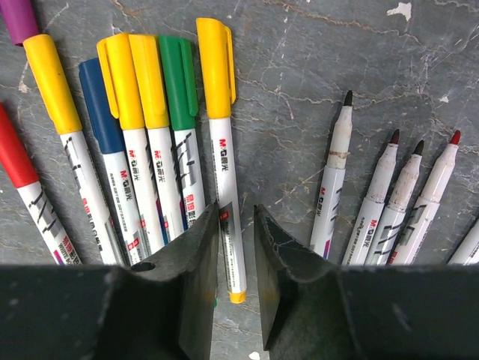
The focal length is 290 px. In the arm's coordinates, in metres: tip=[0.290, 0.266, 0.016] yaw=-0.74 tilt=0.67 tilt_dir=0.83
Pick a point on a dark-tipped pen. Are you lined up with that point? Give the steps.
Dark-tipped pen: at (348, 101)
Where the gripper would land if it went straight down: (235, 214)
Error right in the picture ≈ 0.051 m
Error up in the picture ≈ 0.055 m
Picture right, in the arm's axes = (cos(yaw), sin(yaw)) = (cos(-0.74), sin(-0.74)) = (0.738, -0.674)
Picture up, in the arm's axes = (-sin(yaw), cos(yaw)) = (0.674, 0.738)
Move = error right × picture right + error up × picture up = 0.051 × (0.738, -0.674) + 0.055 × (0.674, 0.738) = (0.075, 0.006) m
Target = tip + move = (0.290, 0.266) + (0.075, 0.006) = (0.365, 0.272) m
Distance to move = √(0.075² + 0.006²) = 0.075 m
Lined up (within 0.02 m)? 0.075 ≥ 0.02, so no
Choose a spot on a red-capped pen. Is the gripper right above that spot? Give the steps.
Red-capped pen: at (16, 161)
Where the gripper would land if it went straight down: (235, 214)
Error right in the picture ≈ -0.105 m
Error up in the picture ≈ 0.027 m
Picture right, in the arm's axes = (cos(yaw), sin(yaw)) = (cos(-0.74), sin(-0.74)) = (0.738, -0.674)
Picture up, in the arm's axes = (-sin(yaw), cos(yaw)) = (0.674, 0.738)
Move = error right × picture right + error up × picture up = -0.105 × (0.738, -0.674) + 0.027 × (0.674, 0.738) = (-0.059, 0.091) m
Target = tip + move = (0.290, 0.266) + (-0.059, 0.091) = (0.231, 0.357) m
Distance to move = √((-0.059)² + 0.091²) = 0.108 m
Lined up (within 0.02 m)? 0.108 ≥ 0.02, so no
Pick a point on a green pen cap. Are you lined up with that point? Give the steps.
Green pen cap: at (175, 49)
Where the gripper would land if it went straight down: (235, 214)
Error right in the picture ≈ -0.026 m
Error up in the picture ≈ 0.077 m
Picture right, in the arm's axes = (cos(yaw), sin(yaw)) = (cos(-0.74), sin(-0.74)) = (0.738, -0.674)
Picture up, in the arm's axes = (-sin(yaw), cos(yaw)) = (0.674, 0.738)
Move = error right × picture right + error up × picture up = -0.026 × (0.738, -0.674) + 0.077 × (0.674, 0.738) = (0.033, 0.074) m
Target = tip + move = (0.290, 0.266) + (0.033, 0.074) = (0.323, 0.340) m
Distance to move = √(0.033² + 0.074²) = 0.081 m
Lined up (within 0.02 m)? 0.081 ≥ 0.02, so no
